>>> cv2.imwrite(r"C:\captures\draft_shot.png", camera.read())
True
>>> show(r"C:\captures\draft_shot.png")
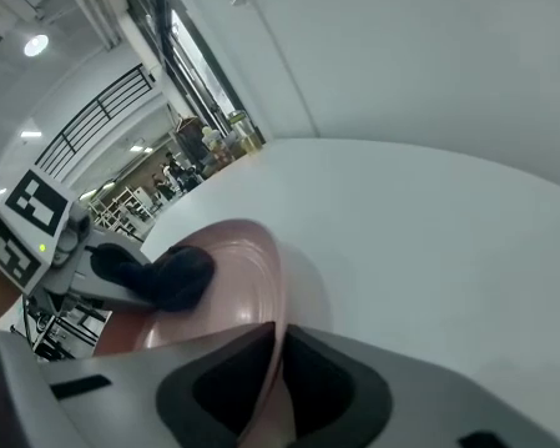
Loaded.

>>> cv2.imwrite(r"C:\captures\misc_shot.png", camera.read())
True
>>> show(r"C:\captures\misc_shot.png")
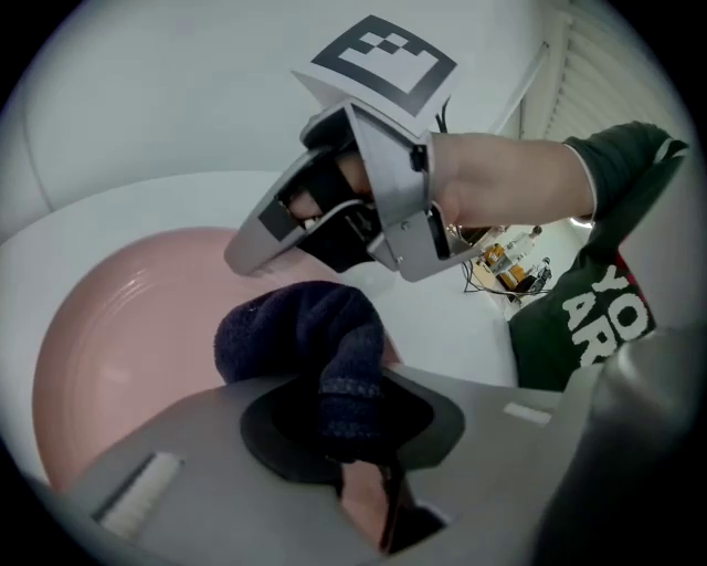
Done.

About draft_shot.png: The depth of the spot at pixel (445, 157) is 19 centimeters.
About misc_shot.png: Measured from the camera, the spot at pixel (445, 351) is 18 centimeters away.
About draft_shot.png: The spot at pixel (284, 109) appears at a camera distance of 61 centimeters.
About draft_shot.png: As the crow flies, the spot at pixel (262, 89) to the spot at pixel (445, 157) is 66 centimeters.
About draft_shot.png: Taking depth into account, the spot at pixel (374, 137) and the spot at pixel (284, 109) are 36 centimeters apart.
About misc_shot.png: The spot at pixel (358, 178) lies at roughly 10 centimeters from the camera.
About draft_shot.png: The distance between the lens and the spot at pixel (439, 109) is 23 centimeters.
